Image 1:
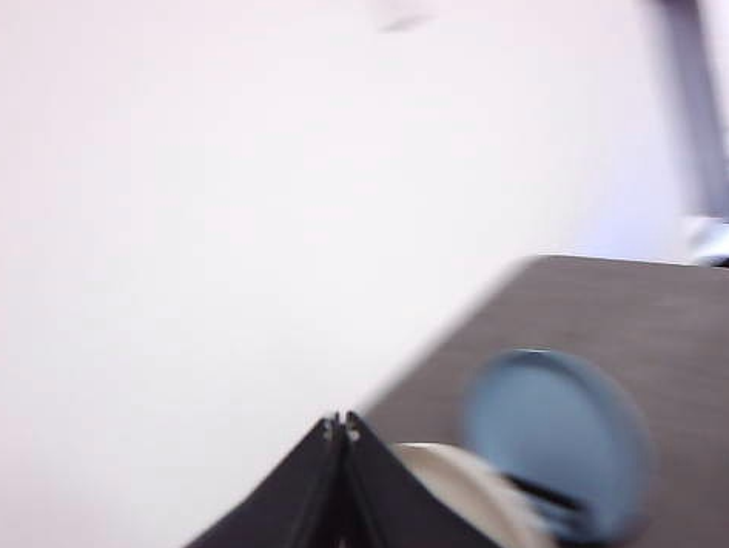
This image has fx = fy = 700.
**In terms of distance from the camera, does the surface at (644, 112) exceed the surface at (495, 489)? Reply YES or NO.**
YES.

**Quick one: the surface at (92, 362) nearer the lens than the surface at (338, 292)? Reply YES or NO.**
YES.

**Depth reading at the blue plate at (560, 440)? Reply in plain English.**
The blue plate at (560, 440) sits about 72.7 centimeters away.

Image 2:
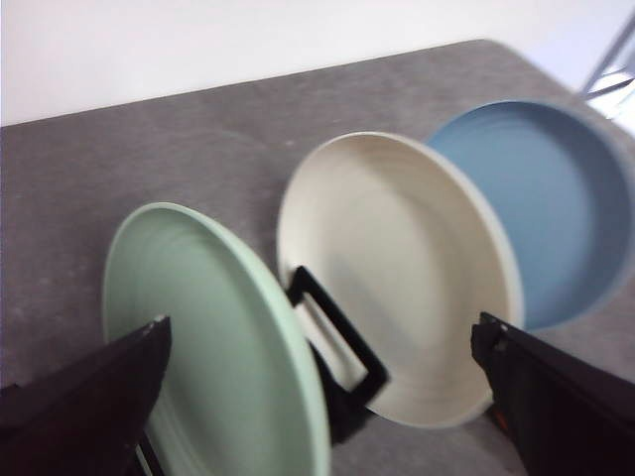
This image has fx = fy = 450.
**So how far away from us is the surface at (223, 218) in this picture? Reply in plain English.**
Looks like 46.9 centimeters.

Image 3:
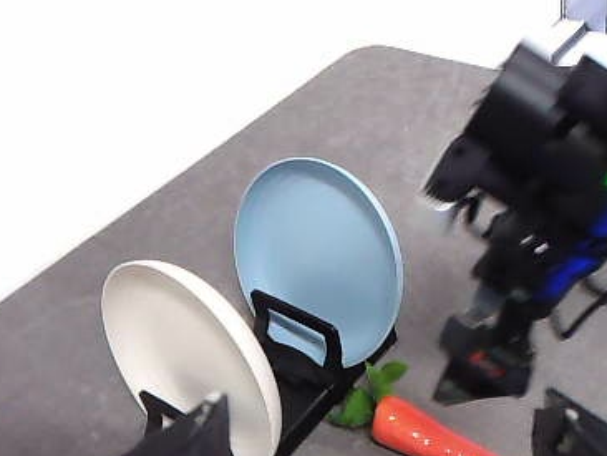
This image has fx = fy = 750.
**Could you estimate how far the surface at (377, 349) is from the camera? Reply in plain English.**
Depth: 65.6 centimeters.

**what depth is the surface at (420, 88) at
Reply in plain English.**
Close to 108.8 centimeters.

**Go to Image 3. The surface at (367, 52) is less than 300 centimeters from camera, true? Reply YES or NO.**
YES.

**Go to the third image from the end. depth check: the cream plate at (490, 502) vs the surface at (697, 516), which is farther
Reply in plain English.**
The surface at (697, 516) is the farther one.

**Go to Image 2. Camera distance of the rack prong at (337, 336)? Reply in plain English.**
I'd estimate 35.5 centimeters.

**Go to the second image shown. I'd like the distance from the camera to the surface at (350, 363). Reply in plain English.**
Close to 34.5 centimeters.

